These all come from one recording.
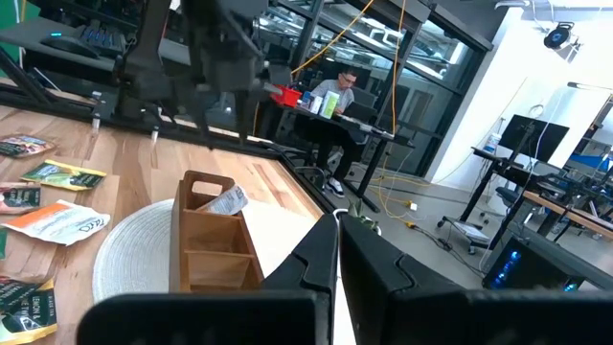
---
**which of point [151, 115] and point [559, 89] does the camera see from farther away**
point [559, 89]

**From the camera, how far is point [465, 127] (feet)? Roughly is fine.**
16

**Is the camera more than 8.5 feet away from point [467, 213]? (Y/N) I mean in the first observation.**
Y

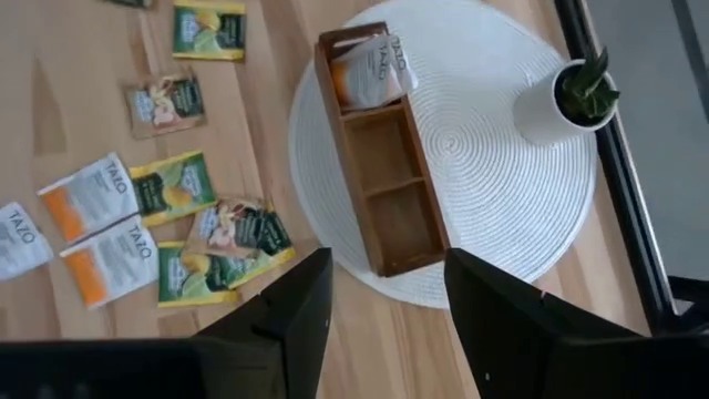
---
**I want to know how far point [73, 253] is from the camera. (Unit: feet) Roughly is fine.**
1

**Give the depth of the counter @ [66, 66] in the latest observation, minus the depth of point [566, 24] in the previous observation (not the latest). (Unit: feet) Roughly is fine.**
-13

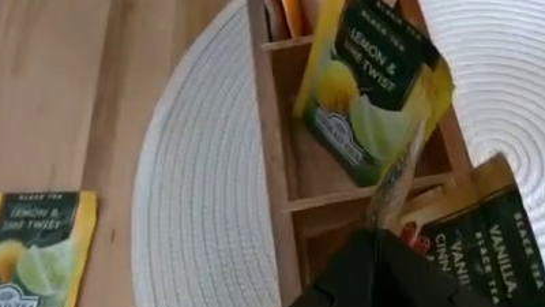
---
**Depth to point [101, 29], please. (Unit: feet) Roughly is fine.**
1

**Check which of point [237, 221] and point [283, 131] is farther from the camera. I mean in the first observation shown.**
point [283, 131]

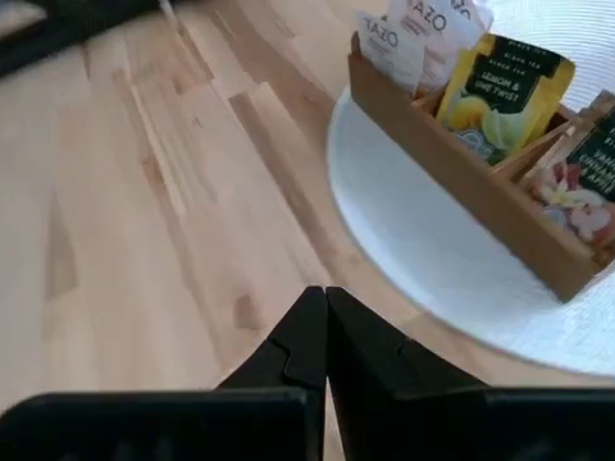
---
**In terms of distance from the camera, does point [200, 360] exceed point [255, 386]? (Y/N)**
Y

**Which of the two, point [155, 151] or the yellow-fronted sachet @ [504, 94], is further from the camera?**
point [155, 151]

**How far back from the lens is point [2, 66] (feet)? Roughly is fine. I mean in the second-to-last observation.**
1

